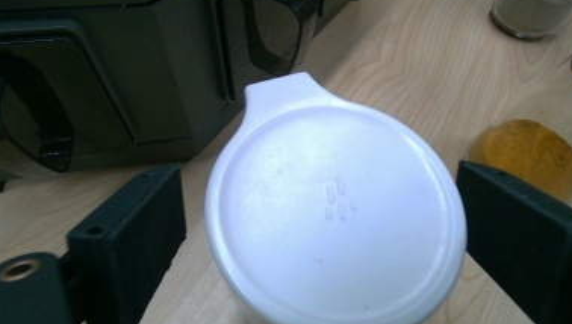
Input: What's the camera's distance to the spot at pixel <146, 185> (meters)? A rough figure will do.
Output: 0.08 meters
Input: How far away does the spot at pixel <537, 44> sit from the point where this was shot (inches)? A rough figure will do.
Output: 16 inches
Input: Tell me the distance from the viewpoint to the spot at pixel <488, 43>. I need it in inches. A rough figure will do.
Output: 16 inches
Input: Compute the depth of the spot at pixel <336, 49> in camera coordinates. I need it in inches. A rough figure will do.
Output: 15 inches
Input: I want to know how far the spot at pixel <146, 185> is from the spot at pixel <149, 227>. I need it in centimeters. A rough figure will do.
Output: 1 centimeter
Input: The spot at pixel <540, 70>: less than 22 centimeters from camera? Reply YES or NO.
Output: NO
